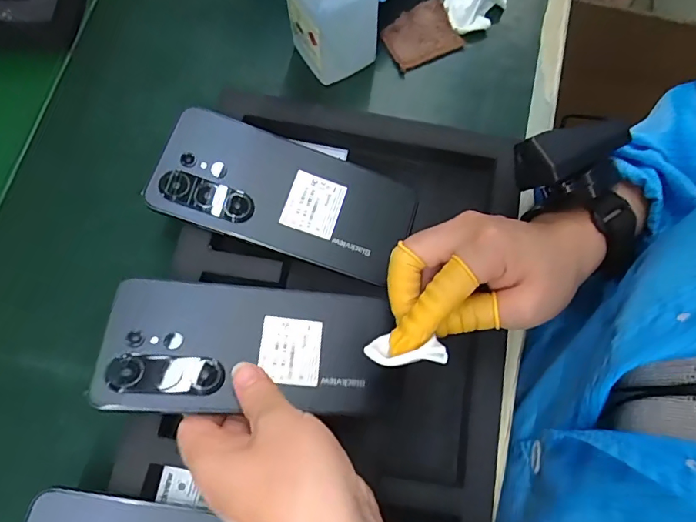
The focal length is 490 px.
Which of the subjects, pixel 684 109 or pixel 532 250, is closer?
pixel 532 250

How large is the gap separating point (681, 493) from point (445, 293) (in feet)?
0.411

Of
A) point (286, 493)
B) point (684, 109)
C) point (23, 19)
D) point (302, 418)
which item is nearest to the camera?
point (286, 493)

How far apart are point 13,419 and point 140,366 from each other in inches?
4.95

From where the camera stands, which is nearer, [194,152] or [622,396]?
[622,396]

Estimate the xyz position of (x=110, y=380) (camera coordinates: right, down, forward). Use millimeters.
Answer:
(-125, 63, 267)

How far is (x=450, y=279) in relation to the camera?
0.248 m

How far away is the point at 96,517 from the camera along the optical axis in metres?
0.271

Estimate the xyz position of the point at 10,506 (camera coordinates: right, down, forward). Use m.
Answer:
(-0.207, 0.151, 0.315)

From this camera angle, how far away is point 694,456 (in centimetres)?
17.2

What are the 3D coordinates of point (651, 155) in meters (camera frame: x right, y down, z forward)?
(0.188, -0.065, 0.288)

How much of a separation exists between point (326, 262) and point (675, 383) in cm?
20.7

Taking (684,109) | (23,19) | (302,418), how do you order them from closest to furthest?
(302,418) → (684,109) → (23,19)

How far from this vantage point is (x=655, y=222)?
28.3 centimetres

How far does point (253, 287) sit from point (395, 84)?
0.672 ft

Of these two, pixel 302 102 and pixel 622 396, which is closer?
pixel 622 396

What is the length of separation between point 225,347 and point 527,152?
0.686ft

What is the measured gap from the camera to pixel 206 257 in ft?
1.058

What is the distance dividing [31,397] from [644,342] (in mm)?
362

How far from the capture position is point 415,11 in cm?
40.5

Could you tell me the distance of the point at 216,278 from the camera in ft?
1.047

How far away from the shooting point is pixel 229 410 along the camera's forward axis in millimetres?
272

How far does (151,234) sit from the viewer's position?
36.7 cm
